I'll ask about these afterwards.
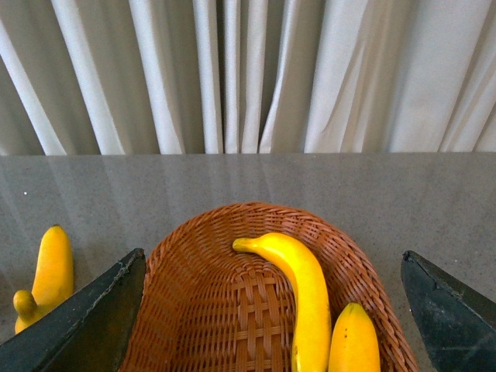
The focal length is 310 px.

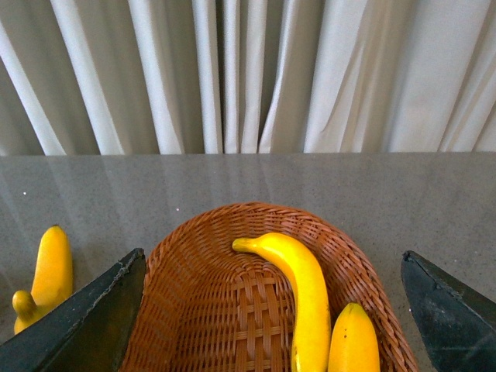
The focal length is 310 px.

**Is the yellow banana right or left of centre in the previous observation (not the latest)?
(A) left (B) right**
B

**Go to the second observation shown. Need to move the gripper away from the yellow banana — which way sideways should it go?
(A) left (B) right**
A

